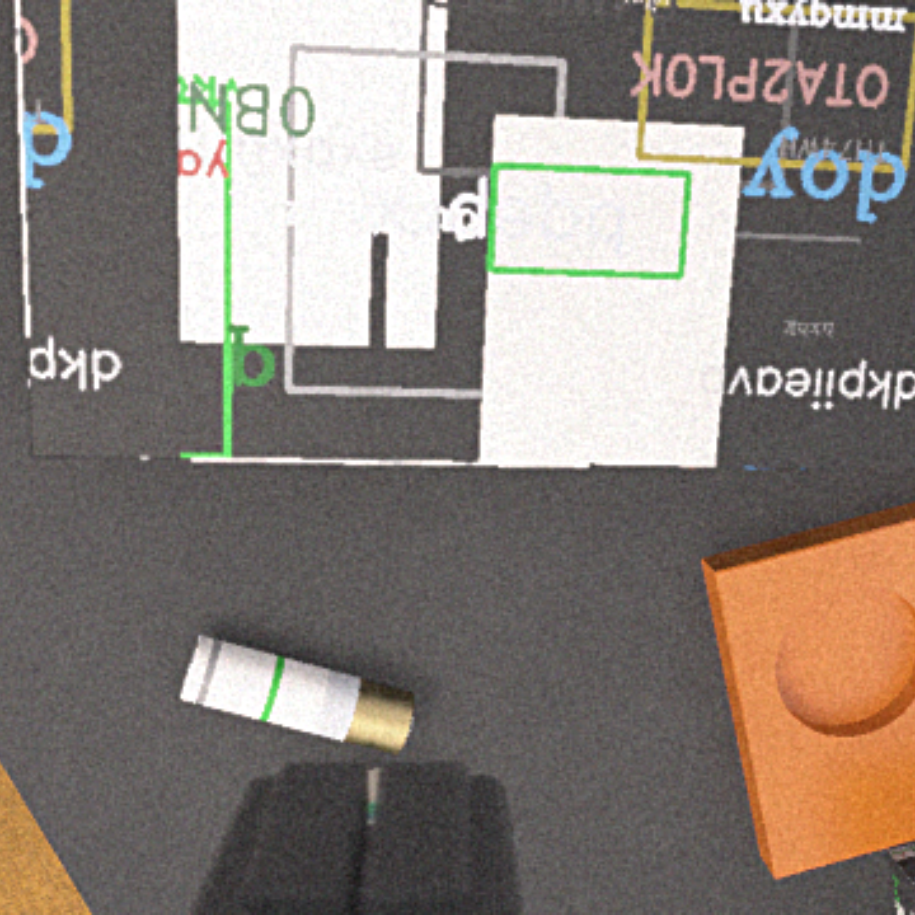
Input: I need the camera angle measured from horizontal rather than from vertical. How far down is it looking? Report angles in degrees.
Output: Around 76°.
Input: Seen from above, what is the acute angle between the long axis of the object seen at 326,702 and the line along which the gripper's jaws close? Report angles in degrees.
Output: Around 19°.
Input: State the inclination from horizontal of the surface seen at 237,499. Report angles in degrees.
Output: Around 0°.
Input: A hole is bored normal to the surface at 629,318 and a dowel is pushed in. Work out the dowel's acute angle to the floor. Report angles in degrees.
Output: Around 90°.
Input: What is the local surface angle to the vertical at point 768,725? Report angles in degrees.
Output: Around 90°.
